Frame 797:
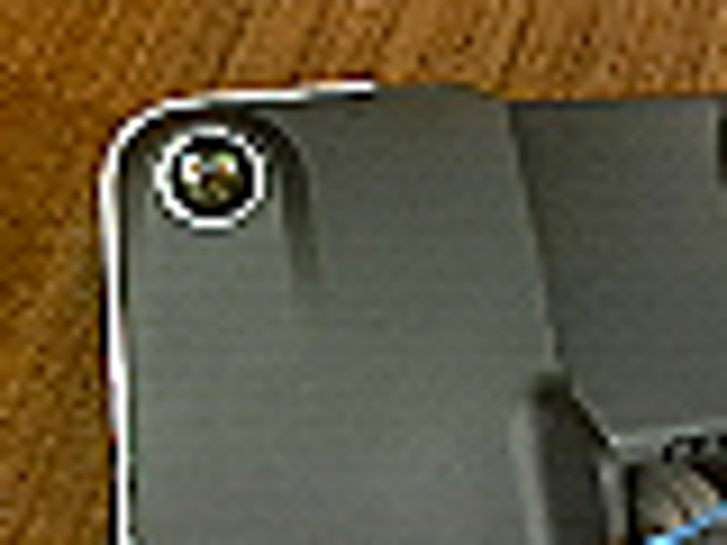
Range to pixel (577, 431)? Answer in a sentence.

That's 42 centimeters.

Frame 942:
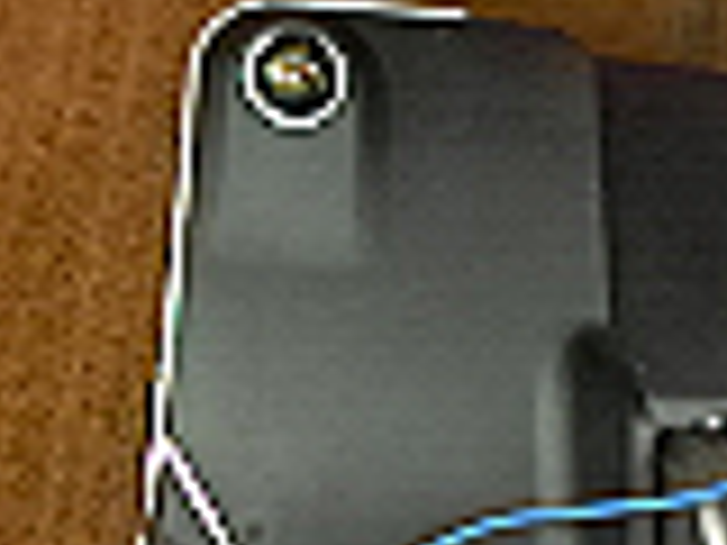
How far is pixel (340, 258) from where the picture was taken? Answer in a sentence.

That's 44 centimeters.

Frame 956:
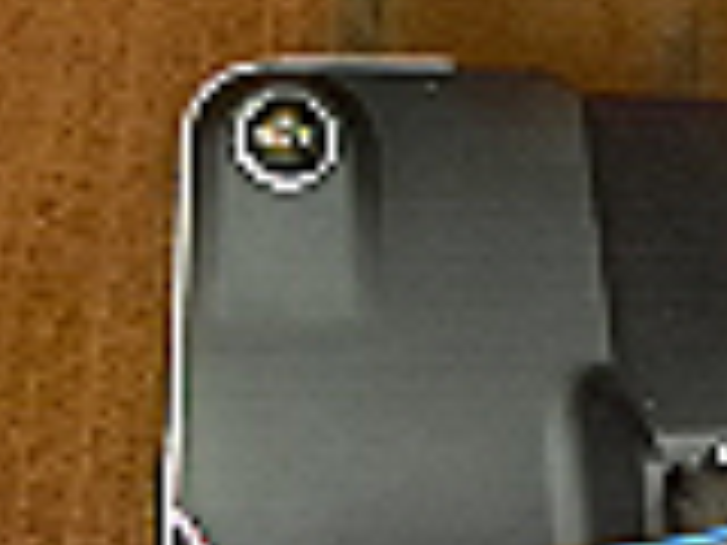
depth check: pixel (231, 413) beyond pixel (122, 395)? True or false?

false

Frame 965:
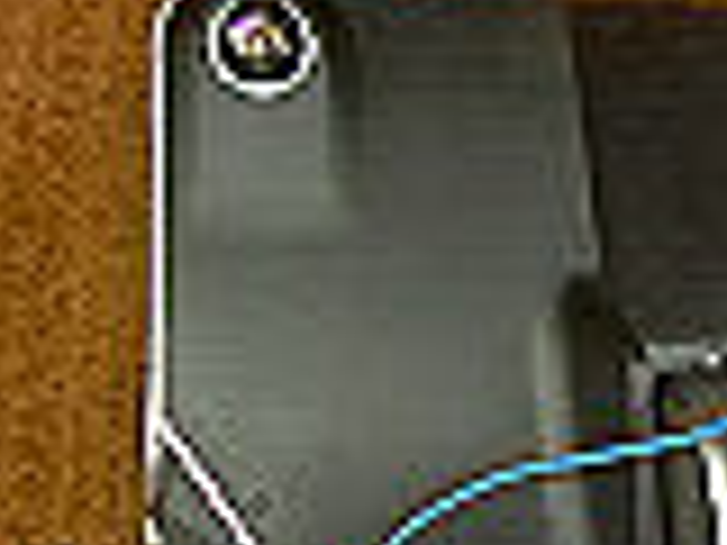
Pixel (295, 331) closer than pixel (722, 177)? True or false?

true

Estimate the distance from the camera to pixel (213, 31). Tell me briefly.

45 centimeters.

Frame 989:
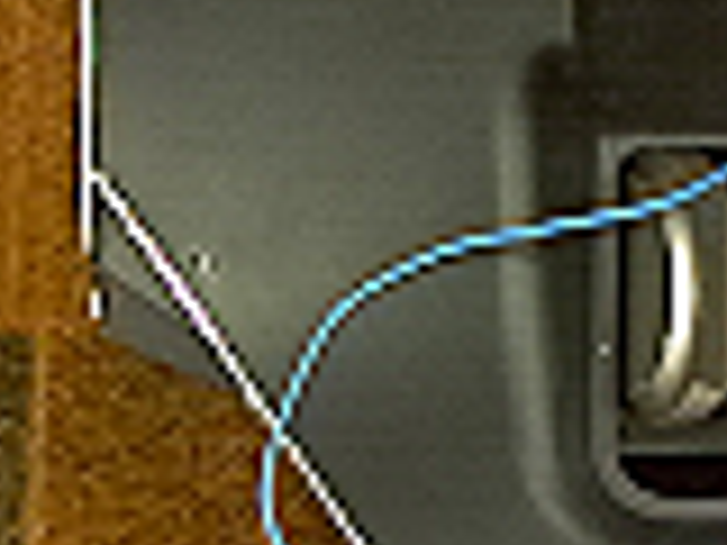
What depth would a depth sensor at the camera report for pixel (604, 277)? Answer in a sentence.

I'd say 36 centimeters.

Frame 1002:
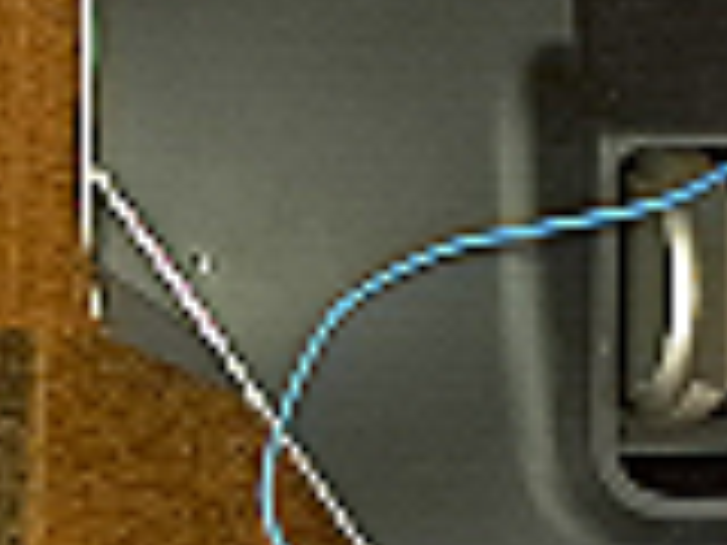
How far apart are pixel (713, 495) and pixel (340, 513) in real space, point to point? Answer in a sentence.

I get 18 centimeters.

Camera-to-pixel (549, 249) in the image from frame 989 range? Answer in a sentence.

Pixel (549, 249) in the image from frame 989 sits about 38 centimeters away.

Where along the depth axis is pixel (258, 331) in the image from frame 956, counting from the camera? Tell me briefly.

Close to 44 centimeters.

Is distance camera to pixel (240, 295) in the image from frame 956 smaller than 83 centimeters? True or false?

true

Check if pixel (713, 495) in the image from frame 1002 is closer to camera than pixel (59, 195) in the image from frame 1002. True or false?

true

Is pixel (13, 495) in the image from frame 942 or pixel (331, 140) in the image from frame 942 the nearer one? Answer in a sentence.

Pixel (331, 140) in the image from frame 942 is closer.

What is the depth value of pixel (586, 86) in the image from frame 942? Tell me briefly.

47 centimeters from the camera.

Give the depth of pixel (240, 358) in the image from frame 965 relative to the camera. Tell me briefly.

Somewhere near 42 centimeters.

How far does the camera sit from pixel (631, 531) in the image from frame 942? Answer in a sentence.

I'd say 37 centimeters.

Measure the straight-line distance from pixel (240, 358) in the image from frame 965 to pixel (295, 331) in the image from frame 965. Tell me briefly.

Around 3 centimeters, point to point.

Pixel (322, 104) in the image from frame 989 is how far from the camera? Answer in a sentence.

I'd estimate 40 centimeters.

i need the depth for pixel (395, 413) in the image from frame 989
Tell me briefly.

Depth: 39 centimeters.

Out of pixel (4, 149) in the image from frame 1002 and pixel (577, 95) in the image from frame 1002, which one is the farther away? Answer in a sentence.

Pixel (4, 149) in the image from frame 1002 is deeper.

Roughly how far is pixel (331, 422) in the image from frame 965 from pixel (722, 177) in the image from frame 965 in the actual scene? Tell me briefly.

Roughly 28 centimeters in a straight line.

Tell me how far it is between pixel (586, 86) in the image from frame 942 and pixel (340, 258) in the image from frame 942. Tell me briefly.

Estimated: 18 centimeters.

